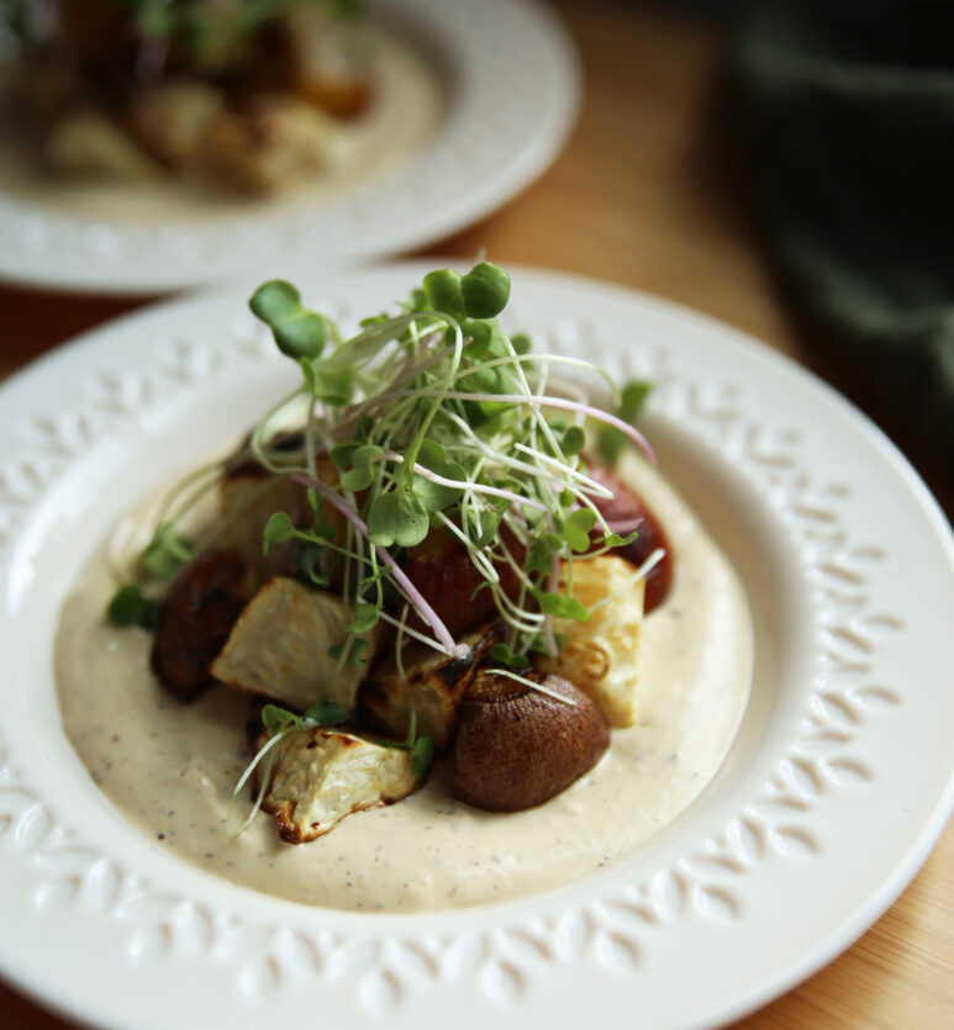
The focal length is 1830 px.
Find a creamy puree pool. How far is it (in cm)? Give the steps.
Position in the image: (431, 824)
Endpoints: (100, 785), (737, 725)
Apparent size = √((737 - 100)² + (785 - 725)²) = 640 px
True size ≈ 12.2 cm
Depth = focal length · true size / apparent size = 1830 · 12.2 / 640 = 34.9 cm
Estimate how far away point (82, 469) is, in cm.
41.2
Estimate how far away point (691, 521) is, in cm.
40.5
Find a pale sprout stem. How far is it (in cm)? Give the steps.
Position in the image: (564, 406)
Endpoints: (418, 394), (648, 440)
Apparent size = √((648 - 418)² + (440 - 394)²) = 235 px
True size ≈ 4.7 cm
Depth = focal length · true size / apparent size = 1830 · 4.7 / 235 = 36.6 cm
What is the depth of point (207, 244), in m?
0.491
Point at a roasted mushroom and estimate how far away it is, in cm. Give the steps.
Position in the image: (523, 740)
Endpoints: (454, 772), (597, 708)
Apparent size = √((597 - 454)² + (772 - 708)²) = 157 px
True size ≈ 2.9 cm
Depth = focal length · true size / apparent size = 1830 · 2.9 / 157 = 33.8 cm
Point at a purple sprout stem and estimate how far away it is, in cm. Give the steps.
Position in the image: (390, 564)
Endpoints: (301, 473), (464, 655)
Apparent size = √((464 - 301)² + (655 - 473)²) = 244 px
True size ≈ 4.6 cm
Depth = focal length · true size / apparent size = 1830 · 4.6 / 244 = 34.5 cm
